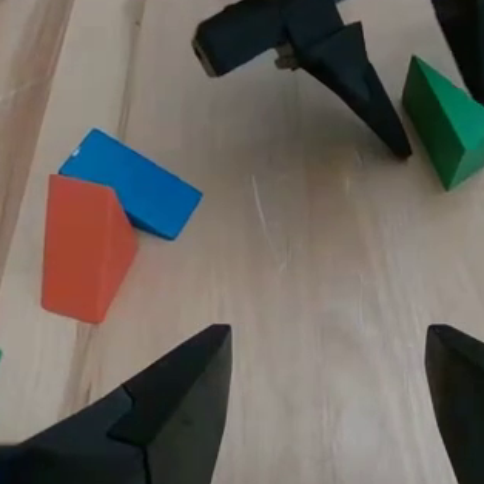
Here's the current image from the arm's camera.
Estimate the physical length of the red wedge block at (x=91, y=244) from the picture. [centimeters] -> 5.7 cm
